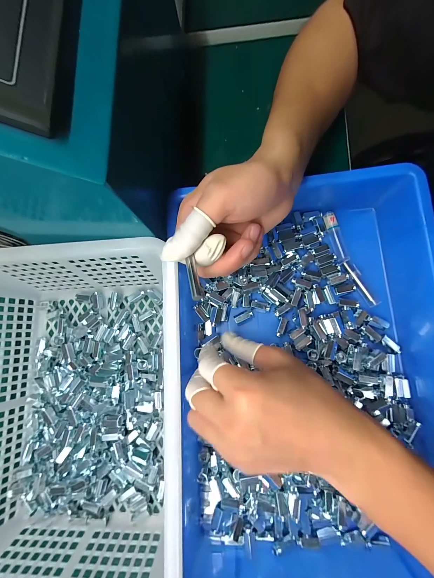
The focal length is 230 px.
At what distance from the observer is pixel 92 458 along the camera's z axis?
9.89 inches

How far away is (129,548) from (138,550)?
0.034 feet

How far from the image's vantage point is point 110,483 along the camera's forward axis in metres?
0.252

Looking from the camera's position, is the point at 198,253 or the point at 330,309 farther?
the point at 330,309

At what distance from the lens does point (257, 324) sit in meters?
0.269

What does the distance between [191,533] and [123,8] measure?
29.90 inches

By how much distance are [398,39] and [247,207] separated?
0.223m

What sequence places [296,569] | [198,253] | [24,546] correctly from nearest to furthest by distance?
[198,253] < [296,569] < [24,546]

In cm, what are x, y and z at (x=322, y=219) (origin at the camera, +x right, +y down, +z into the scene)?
(12.2, -8.0, 27.1)

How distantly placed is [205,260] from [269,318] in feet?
0.420

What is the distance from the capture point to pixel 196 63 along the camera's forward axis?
1.219ft

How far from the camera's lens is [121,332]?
28.0cm

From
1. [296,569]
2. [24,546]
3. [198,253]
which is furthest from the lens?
[24,546]

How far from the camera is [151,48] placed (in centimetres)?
34.9

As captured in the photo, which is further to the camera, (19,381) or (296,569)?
(19,381)

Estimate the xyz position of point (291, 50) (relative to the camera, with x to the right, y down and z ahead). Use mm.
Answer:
(75, -239, 235)

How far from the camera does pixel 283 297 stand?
0.832 feet

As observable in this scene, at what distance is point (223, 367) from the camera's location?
0.166 meters

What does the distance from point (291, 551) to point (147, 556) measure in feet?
0.445

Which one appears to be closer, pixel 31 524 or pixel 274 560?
pixel 274 560

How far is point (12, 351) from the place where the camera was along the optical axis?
0.882 feet

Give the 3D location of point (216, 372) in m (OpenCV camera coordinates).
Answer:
(0.000, 0.059, 0.165)

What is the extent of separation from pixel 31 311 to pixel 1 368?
69 millimetres
